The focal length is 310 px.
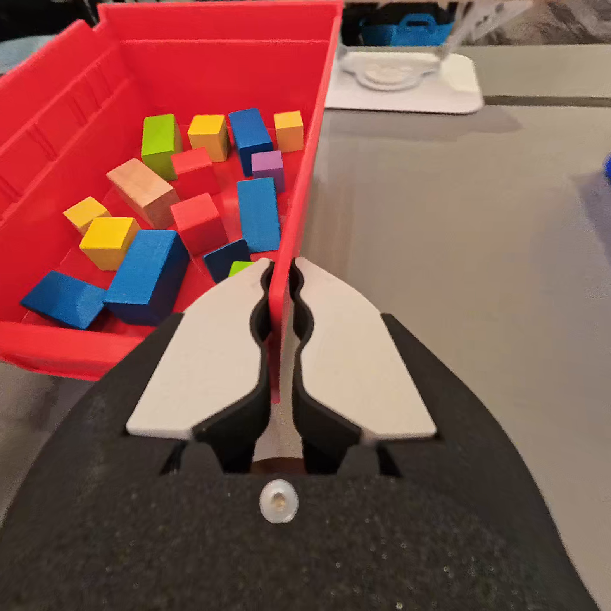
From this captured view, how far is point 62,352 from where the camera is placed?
0.134 metres

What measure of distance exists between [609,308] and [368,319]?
243 millimetres

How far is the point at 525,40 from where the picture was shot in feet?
6.621

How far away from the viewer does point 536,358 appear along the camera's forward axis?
221mm

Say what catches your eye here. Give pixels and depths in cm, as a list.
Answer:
- grey table (475,235): 27.7 cm

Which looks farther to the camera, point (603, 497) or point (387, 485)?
point (603, 497)

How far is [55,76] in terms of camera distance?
20.5 centimetres

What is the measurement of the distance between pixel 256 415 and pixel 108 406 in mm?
32

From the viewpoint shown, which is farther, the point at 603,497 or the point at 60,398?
the point at 60,398

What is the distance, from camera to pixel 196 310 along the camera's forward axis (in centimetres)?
9.3

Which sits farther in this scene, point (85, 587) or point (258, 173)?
point (258, 173)

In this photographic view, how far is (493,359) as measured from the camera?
22.0 centimetres

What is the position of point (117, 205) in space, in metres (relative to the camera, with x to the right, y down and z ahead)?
(-0.166, -0.088, 0.255)

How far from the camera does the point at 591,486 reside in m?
0.184

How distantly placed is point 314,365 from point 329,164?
0.303m

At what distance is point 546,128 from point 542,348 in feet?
0.925

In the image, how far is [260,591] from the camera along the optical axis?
0.141 ft

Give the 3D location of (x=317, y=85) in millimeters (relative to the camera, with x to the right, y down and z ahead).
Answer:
(10, -207, 280)
